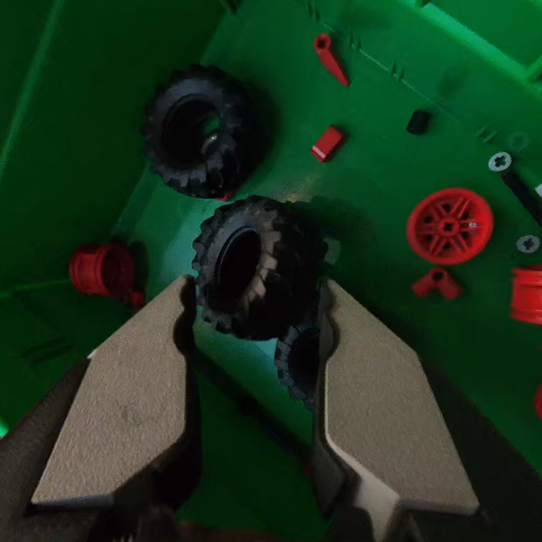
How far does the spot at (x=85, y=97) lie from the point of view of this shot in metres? 0.162 m
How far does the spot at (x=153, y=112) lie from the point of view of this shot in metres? 0.181 m
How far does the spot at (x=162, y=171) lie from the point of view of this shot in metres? 0.178 m
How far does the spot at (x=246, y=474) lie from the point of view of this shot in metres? 0.177 m
